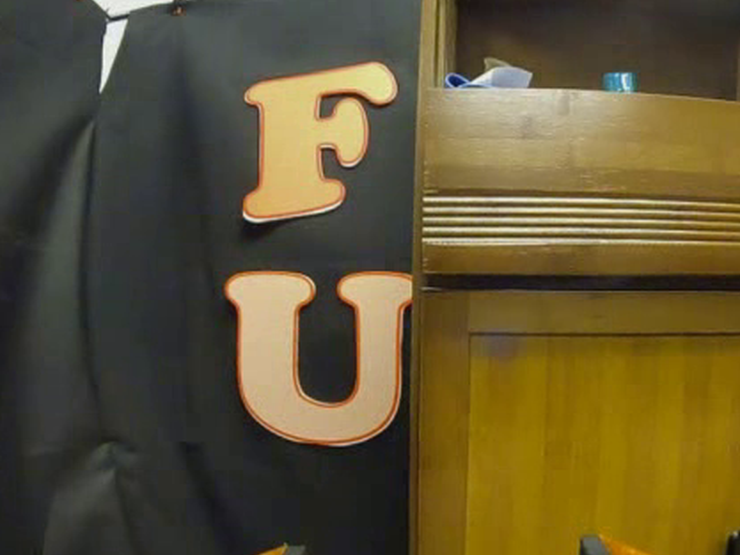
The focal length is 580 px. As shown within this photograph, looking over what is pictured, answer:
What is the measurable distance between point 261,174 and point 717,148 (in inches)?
32.36

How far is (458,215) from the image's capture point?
1.278ft

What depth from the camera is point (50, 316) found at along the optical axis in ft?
2.836

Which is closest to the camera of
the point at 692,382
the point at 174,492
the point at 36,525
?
the point at 692,382

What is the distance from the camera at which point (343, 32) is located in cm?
107.9

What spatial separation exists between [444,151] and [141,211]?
2.658 feet

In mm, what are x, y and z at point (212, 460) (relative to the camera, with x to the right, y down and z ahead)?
(-308, 389, 1003)

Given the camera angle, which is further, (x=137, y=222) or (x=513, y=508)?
(x=137, y=222)

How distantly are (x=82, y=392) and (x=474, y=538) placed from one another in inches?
30.87

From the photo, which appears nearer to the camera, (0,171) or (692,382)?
(692,382)

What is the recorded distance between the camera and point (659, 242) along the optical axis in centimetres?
36.0

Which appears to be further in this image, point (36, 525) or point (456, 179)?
point (36, 525)

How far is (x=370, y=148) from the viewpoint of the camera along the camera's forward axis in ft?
3.271

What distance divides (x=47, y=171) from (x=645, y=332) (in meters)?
0.989

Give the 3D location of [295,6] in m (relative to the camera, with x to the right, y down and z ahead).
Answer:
(-0.183, -0.686, 1.132)

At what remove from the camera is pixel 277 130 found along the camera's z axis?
1042 mm

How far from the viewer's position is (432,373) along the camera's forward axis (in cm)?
39.1

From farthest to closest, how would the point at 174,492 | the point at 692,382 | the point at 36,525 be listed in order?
the point at 174,492 → the point at 36,525 → the point at 692,382

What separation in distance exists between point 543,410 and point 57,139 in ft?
3.270

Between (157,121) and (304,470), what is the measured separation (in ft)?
2.749

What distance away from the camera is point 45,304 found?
0.861 meters

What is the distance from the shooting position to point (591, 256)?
0.368 m

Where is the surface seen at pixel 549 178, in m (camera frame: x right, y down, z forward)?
(0.126, -0.081, 0.383)
